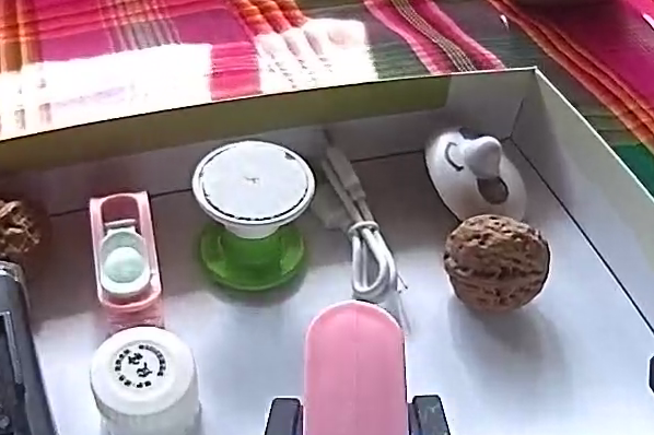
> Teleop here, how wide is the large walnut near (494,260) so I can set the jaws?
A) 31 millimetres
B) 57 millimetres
A
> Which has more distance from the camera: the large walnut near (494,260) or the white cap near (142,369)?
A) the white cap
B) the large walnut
B
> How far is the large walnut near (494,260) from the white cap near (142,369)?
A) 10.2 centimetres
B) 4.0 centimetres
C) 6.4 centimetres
A
